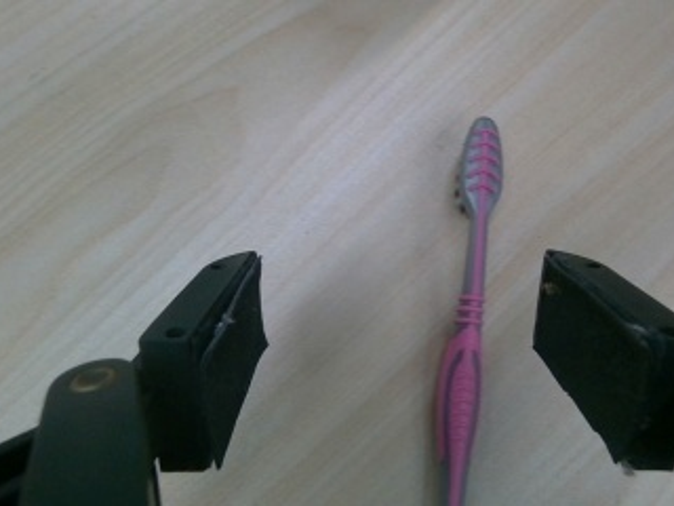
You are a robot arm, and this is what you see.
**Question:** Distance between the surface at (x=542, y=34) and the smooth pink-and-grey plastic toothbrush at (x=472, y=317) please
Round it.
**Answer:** 0.11 m

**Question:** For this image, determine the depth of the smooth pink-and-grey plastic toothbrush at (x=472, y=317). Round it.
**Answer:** 0.14 m

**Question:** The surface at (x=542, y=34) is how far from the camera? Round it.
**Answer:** 0.17 m

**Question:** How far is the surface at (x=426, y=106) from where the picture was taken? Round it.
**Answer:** 0.16 m

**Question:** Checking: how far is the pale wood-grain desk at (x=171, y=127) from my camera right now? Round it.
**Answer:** 0.16 m

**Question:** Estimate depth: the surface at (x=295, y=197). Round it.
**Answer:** 0.16 m

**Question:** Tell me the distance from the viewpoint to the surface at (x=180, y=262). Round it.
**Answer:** 0.15 m

